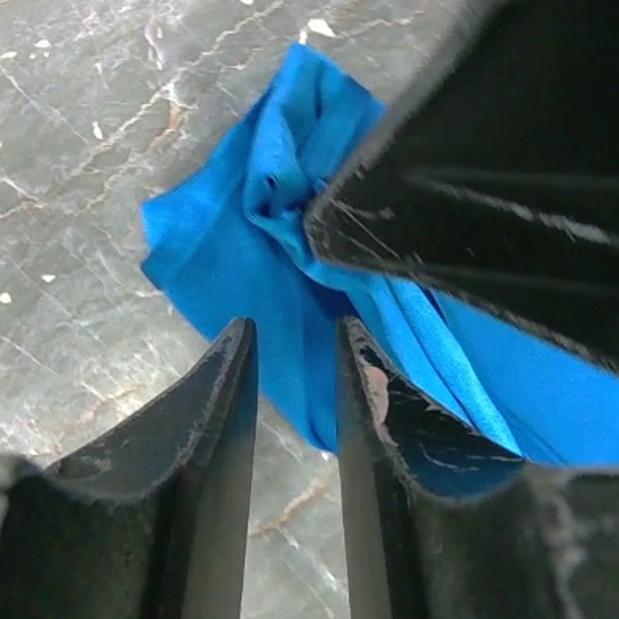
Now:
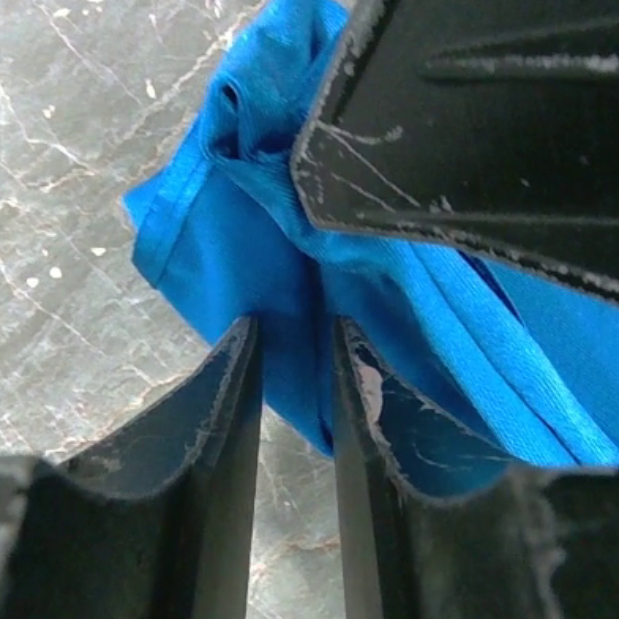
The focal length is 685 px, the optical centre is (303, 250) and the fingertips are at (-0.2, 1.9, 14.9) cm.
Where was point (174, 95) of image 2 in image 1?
[120, 137]
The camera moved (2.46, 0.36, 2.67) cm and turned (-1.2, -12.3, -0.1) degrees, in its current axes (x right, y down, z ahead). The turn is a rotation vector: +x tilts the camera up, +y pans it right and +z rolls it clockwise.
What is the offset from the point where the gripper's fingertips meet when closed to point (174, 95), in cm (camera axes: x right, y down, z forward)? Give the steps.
Match in image 1: (120, 137)
Lens distortion: small
Without the rotation = (120, 137) rotated by (1.2, 12.3, 0.1) degrees = (271, 126)
Shift in x = 271 - 174 = 97 px
Pixels from centre = 271 - 303 = -32 px
Depth = (focal length * move right - pixels from centre * move ahead) / shift = (685 * 2.46 - (-32) * 2.67) / 97 = (1685.1 - (-85.44)) / 97 = 1770.54 / 97 = 18.3 cm
Right of the camera = (x - centre x) * depth / focal length = (174 - 303) * 18.3 / 685 = -3.4 cm
Down from the camera = (y - centre y) * depth / focal length = (95 - 250) * 18.3 / 685 = -4.1 cm
Offset = (right, down, depth) - fingertips = (-3.4, -4.1, 18.3) - (-0.2, 1.9, 14.9) = (-3.2, -6.0, 3.4) cm
Between the fingers? no
